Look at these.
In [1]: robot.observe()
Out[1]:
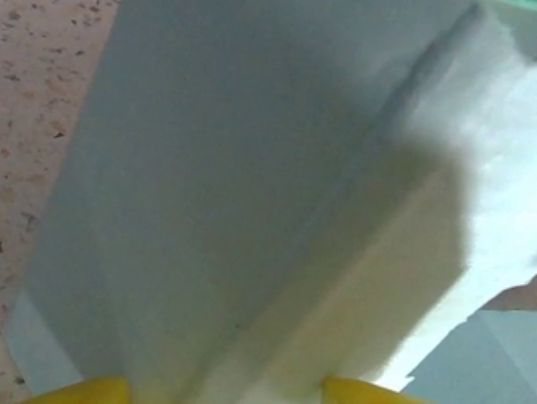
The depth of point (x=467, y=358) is 195 mm.
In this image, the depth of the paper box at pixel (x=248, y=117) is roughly 66 mm.
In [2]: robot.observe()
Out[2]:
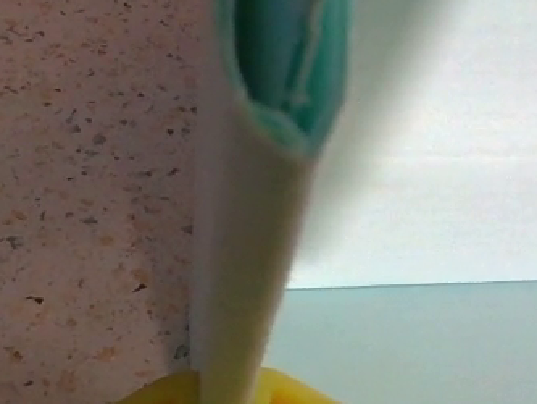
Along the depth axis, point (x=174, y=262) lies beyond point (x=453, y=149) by 28 mm.
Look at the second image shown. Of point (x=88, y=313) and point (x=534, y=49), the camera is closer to point (x=534, y=49).
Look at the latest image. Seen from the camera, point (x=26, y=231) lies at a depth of 136 mm.
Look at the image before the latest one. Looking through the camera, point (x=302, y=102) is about 61 mm away.
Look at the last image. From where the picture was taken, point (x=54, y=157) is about 151 mm away.
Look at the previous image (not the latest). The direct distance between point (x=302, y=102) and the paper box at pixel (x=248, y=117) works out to 7 mm.
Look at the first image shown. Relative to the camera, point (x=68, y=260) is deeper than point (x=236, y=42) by 31 mm.
